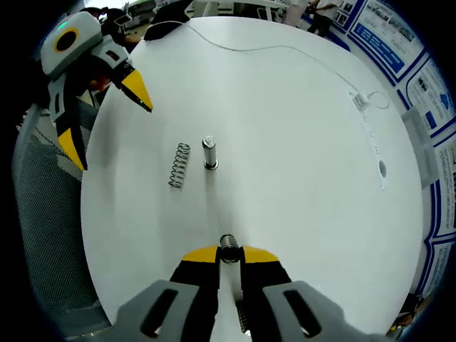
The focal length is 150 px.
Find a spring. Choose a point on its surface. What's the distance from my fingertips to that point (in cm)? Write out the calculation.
Where the fingertips would meet: pixel (235, 244), depth ~ 12.5 cm
Spring: pixel (182, 153), depth ~ 17.7 cm
Forward = object depth - fingertip depth = 17.7 - 12.5 = 5.2 cm
Right of the fingertips ~ -6.3 cm
Down from the fingertips ~ -8.9 cm
Total distance = sqrt(forward**2 + right**2 + down**2) = sqrt(5.2**2 + (-6.3)**2 + (-8.9)**2) = 12.1 cm
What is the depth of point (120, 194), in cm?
15.8
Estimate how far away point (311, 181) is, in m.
0.184
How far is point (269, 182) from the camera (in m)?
0.178
